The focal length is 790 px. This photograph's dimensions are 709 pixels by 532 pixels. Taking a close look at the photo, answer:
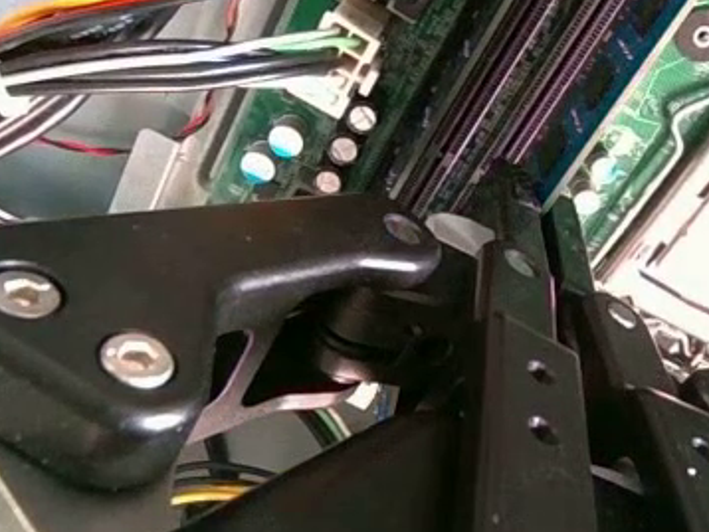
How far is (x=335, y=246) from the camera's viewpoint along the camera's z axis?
0.107 m

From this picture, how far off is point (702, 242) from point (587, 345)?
82 mm

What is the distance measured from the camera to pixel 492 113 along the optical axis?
0.172 m

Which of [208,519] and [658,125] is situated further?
[658,125]

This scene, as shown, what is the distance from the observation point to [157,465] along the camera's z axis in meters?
0.076

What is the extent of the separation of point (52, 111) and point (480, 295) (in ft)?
0.263

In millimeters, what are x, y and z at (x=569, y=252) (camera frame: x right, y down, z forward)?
(40, -3, 142)

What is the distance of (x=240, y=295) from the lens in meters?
0.093

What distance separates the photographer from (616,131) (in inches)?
6.91

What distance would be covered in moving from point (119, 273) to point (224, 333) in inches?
0.73

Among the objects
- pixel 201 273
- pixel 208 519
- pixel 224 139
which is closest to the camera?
pixel 208 519

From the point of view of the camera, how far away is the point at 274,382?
0.358ft

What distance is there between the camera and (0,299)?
0.077m

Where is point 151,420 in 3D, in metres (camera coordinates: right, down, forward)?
(-0.018, 0.014, 0.072)

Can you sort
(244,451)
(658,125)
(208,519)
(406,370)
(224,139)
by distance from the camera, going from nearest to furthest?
1. (208,519)
2. (406,370)
3. (658,125)
4. (224,139)
5. (244,451)

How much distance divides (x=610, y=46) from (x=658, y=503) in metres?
0.105

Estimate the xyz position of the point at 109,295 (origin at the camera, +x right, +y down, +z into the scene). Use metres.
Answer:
(-0.024, 0.003, 0.083)

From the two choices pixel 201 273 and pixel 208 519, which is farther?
pixel 201 273

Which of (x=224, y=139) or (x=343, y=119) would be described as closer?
(x=343, y=119)

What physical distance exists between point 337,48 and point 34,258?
0.277ft

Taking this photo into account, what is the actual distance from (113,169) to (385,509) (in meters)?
0.159

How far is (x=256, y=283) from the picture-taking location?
95 millimetres

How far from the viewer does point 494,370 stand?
92mm
